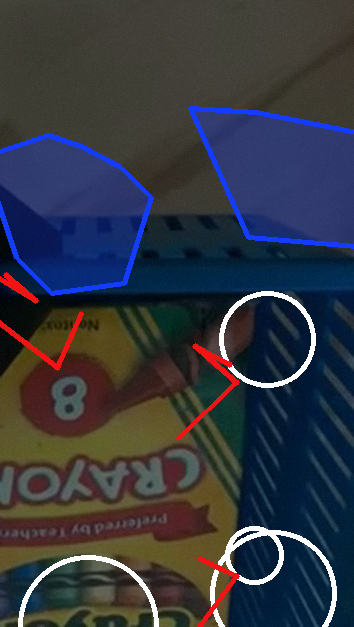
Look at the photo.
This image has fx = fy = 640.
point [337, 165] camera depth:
11 inches
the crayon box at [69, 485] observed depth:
7 inches
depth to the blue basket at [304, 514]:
6 inches
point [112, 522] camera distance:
8 inches
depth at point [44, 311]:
4 inches
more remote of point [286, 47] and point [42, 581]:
point [286, 47]
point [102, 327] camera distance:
6 inches
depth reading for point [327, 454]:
6 inches
